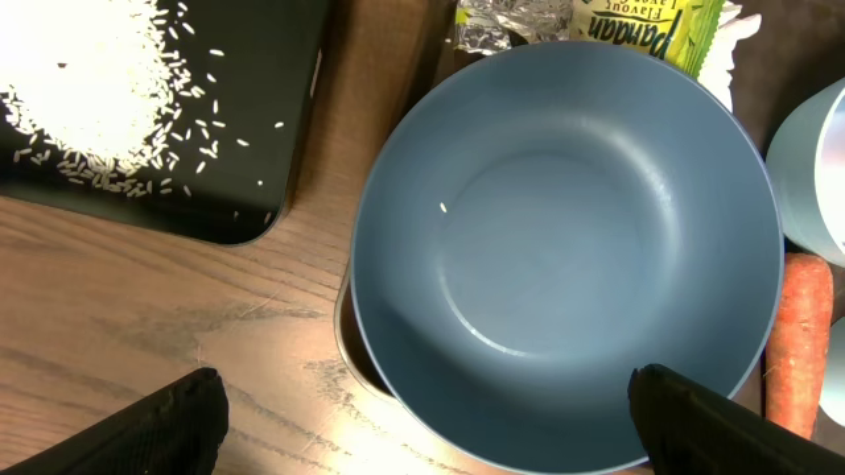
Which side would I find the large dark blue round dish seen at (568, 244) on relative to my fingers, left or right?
Right

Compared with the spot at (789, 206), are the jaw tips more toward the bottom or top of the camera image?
Bottom

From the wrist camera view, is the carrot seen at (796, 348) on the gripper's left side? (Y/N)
N

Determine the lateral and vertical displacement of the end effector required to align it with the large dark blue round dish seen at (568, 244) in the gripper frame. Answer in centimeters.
Right: 8.1 cm, down: 3.8 cm

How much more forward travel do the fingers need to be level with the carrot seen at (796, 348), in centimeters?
About 10.8 cm

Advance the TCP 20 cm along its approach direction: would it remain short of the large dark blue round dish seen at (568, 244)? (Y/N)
N

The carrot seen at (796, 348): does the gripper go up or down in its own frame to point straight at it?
Down

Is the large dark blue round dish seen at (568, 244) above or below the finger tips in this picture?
Above

